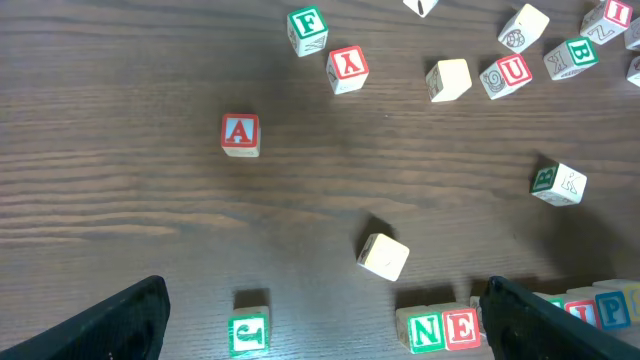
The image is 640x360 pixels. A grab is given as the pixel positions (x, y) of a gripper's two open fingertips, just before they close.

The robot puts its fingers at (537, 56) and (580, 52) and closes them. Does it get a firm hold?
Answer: Yes

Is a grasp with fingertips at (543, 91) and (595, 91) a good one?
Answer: No

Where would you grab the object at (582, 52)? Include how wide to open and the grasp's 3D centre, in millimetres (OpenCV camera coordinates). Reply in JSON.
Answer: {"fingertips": [[535, 74], [594, 71]], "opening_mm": 73, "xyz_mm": [268, -118, 353]}

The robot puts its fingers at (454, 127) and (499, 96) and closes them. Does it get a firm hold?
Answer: No

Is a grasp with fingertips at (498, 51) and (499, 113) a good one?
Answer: Yes

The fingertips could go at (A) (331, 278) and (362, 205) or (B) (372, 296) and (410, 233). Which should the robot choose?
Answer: B

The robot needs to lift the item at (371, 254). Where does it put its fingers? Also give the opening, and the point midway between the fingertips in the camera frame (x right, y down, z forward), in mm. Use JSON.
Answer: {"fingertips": [[352, 242], [404, 269]], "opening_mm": 54, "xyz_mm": [51, 68, 292]}

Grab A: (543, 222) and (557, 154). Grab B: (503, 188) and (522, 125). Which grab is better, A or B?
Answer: A

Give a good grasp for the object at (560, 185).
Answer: [[540, 220], [560, 156]]

